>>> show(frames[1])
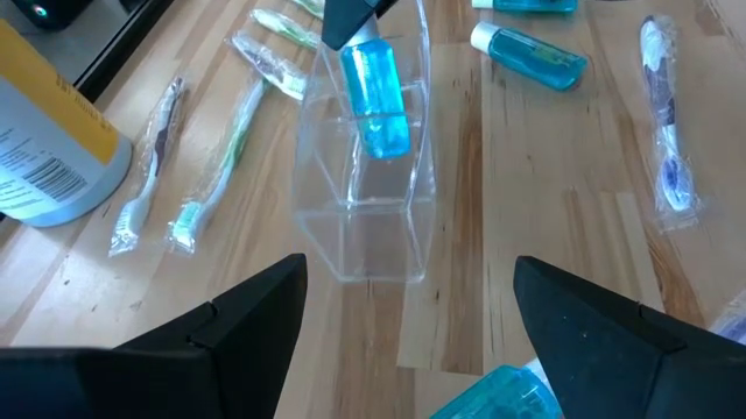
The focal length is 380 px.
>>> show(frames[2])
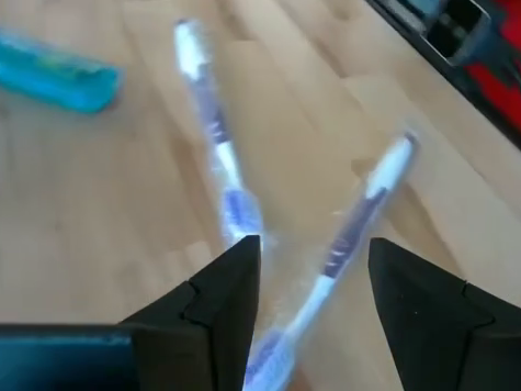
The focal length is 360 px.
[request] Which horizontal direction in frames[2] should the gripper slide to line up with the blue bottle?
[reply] Left
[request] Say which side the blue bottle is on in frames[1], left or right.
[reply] Right
